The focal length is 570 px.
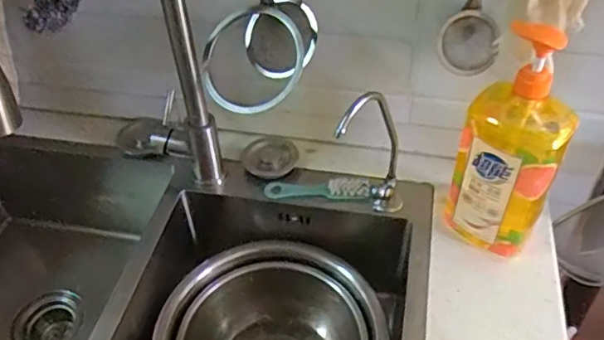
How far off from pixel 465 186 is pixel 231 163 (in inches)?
13.58

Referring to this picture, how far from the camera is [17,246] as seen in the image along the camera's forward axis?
1012 mm

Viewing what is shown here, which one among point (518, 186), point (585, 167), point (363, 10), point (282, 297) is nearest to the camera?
point (518, 186)

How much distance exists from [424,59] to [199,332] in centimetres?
48.3

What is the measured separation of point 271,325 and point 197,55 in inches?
16.33

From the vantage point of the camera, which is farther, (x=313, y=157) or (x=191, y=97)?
(x=313, y=157)

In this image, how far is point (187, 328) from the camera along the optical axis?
782 millimetres

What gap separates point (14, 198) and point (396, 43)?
724mm

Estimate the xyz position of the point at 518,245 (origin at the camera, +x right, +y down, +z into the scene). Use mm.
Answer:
(272, 95, 712)

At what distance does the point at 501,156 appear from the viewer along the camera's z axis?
0.623m

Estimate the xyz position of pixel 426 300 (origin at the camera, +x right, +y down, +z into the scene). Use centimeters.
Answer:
(14.9, 15.7, 68.1)

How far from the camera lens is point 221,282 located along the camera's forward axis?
819 mm

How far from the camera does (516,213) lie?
0.662 metres

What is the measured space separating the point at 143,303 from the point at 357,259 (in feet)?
1.142

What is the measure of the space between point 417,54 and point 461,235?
0.795 ft

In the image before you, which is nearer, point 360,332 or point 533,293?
point 533,293

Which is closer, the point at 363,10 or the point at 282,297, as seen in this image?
the point at 363,10

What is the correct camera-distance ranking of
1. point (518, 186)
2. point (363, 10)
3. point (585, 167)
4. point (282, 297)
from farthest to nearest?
point (282, 297), point (585, 167), point (363, 10), point (518, 186)

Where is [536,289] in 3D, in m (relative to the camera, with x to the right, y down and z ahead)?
(0.282, 0.143, 0.681)

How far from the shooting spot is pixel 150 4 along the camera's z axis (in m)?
0.779

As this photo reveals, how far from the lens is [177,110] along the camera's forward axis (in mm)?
865

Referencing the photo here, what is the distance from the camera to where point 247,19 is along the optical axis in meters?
0.708

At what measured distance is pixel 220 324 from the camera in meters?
0.812
